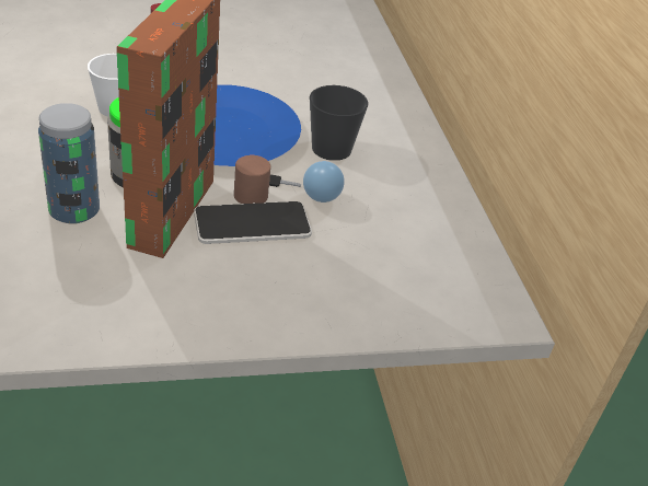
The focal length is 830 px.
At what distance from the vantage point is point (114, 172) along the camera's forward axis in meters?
1.157

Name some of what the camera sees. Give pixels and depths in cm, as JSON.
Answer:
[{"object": "cup", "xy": [333, 128], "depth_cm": 123.3}, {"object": "ball", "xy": [323, 182], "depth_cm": 115.7}, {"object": "jar", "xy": [69, 162], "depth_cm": 102.8}, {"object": "box", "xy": [168, 116], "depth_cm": 94.8}]

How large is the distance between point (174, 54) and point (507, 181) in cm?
64.8

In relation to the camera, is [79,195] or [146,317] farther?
[79,195]

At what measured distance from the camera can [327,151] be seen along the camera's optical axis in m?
1.269

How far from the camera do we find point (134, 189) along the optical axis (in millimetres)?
1007

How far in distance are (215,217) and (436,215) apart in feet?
1.049

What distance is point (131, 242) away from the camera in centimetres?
106.4

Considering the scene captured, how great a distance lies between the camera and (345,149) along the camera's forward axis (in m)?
1.271

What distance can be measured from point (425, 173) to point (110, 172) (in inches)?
18.72

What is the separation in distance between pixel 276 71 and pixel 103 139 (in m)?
0.364

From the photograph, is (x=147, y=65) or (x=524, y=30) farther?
(x=524, y=30)

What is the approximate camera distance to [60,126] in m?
1.003

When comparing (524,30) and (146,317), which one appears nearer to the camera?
(146,317)

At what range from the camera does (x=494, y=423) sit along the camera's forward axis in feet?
4.728

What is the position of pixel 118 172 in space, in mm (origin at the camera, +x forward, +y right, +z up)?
(1148, -287, 99)

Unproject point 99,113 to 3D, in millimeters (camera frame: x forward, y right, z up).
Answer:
(1308, -359, 207)

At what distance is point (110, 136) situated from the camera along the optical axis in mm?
1125
